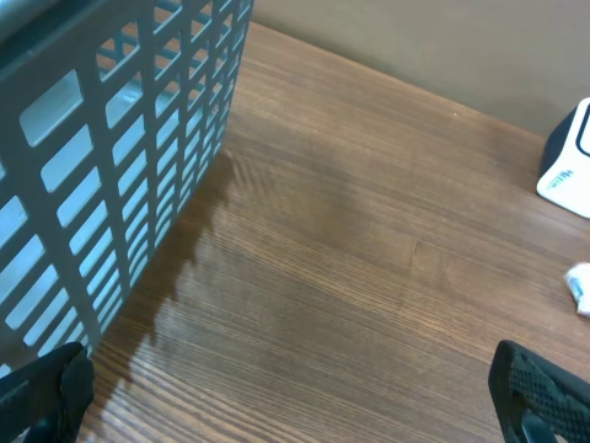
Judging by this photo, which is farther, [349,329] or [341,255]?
[341,255]

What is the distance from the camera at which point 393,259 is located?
40.6cm

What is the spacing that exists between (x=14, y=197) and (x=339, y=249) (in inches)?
12.17

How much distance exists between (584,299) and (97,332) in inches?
18.11

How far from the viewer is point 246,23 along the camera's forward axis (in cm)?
28.6

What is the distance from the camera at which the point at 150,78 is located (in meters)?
0.173

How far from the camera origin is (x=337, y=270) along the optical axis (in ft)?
1.261

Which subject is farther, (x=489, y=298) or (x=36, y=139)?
(x=489, y=298)

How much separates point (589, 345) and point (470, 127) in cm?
31.1

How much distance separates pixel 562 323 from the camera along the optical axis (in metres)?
0.400

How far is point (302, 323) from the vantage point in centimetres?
34.7

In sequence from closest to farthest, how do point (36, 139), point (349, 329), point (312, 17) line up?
point (36, 139) → point (349, 329) → point (312, 17)

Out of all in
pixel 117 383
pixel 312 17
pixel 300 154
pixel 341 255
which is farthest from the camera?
pixel 312 17

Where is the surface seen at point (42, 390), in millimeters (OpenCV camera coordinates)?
(-50, 33, 77)

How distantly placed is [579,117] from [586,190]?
0.297 feet

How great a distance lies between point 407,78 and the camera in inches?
24.08

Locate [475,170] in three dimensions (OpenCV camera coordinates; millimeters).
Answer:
(231, -65, 511)

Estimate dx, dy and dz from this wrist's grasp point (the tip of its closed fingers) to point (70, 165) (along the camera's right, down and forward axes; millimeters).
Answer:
(-78, -54, 46)

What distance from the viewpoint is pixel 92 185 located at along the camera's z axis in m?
0.164

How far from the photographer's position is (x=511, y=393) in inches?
3.38

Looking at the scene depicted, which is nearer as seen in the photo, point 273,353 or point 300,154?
point 273,353

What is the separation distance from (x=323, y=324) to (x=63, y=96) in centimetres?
27.6

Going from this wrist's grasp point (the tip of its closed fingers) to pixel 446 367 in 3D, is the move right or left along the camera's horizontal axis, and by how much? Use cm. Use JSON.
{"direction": "right", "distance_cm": 13.5}

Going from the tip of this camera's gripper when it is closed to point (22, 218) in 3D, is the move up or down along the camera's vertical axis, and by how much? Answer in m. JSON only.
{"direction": "up", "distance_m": 0.035}

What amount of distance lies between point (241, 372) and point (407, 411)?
0.452 feet

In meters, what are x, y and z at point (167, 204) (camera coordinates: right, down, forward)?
(-0.091, -0.012, 0.285)

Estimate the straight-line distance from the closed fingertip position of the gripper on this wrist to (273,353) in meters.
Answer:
0.243
